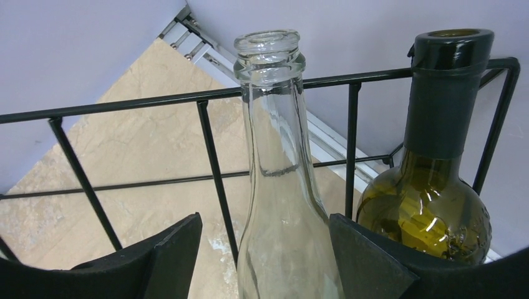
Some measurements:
Please find the distance between the bars at pixel (209, 143) and the gripper's fingertips. Use mm. Approximately 55 mm.
does the tool need to go right to center on the dark green bottle at pixel (436, 187)
Reply YES or NO. YES
How far ahead, along the approach direction, is the dark green bottle at pixel (436, 187) from the gripper fingers (mm)? 7 mm.
